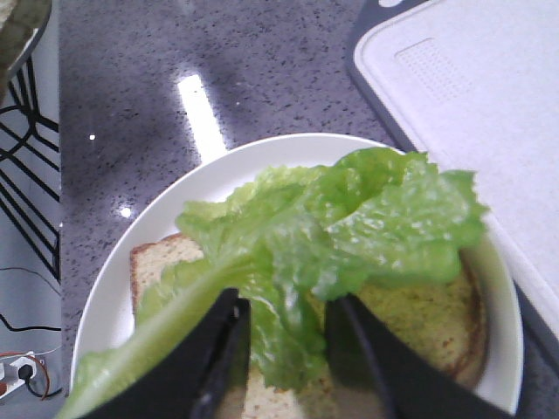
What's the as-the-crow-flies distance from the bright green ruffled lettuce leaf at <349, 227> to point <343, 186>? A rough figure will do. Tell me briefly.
Roughly 17 mm.
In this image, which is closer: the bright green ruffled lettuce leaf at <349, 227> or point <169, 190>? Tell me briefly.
Looks like the bright green ruffled lettuce leaf at <349, 227>.
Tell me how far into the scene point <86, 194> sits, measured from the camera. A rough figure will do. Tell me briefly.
Roughly 275 mm.
